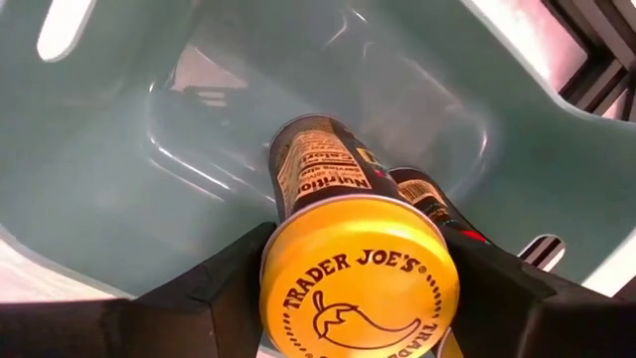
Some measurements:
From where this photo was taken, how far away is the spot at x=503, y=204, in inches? Its depth is about 6.9 in.
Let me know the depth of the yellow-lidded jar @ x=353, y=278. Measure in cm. Roughly 7.4 cm.
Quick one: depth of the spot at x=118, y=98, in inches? About 5.5 in from the camera.
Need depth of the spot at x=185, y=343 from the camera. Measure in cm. It's about 4.9 cm away.
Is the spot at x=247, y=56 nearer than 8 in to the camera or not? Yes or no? yes
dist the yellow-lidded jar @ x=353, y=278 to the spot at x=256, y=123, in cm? About 11.1 cm apart.
